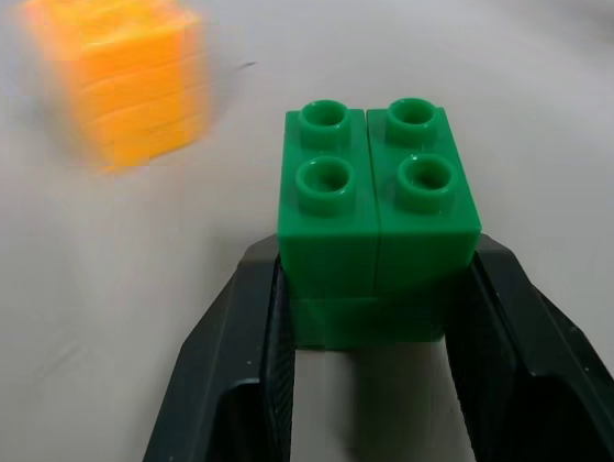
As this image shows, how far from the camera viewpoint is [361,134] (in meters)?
0.085

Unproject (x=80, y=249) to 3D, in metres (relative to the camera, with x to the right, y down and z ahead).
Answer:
(-0.060, 0.005, 0.116)

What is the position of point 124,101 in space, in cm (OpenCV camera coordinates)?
(-5.0, -3.5, 11.9)

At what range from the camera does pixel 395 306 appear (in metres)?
0.083

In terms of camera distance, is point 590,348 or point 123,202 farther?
point 123,202

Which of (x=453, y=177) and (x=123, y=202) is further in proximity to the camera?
(x=123, y=202)

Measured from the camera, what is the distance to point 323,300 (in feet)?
0.266

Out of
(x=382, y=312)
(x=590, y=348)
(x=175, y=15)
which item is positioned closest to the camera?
(x=590, y=348)

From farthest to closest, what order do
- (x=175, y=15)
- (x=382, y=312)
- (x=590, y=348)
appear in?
(x=175, y=15) > (x=382, y=312) > (x=590, y=348)

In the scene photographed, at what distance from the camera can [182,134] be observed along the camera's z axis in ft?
0.444

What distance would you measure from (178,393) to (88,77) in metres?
0.088

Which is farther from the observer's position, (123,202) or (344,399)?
(123,202)

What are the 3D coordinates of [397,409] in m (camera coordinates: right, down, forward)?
(0.018, 0.035, 0.084)

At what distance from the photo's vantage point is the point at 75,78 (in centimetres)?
11.0

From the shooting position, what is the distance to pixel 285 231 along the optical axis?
69 millimetres

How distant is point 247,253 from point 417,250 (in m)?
0.031

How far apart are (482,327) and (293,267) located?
3.2 cm

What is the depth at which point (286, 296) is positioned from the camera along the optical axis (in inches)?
3.04

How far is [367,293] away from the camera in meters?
0.080

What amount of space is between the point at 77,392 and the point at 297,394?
4.5 cm

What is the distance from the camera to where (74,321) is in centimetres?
10.1

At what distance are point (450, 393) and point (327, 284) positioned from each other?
0.034 m

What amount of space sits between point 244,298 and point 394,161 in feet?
0.119
